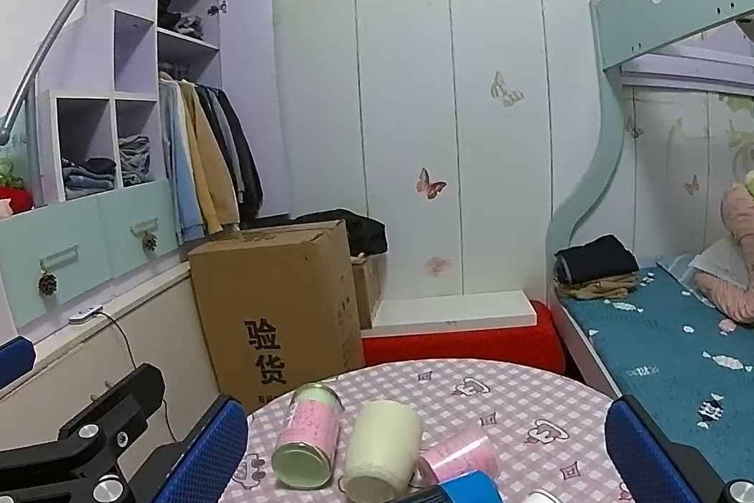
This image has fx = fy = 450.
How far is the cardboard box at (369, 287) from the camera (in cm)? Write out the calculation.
Physical span ≈ 27.0 cm
Edge pixels: (368, 256), (371, 324)
Apparent span = sqrt((371 - 368)^2 + (324 - 256)^2) = 68 px
Depth = focal length * physical span / apparent span = 450 * 27.0 / 68 = 178.7 cm
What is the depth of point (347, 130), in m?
1.79
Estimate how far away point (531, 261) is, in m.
1.93
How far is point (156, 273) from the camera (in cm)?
122.0
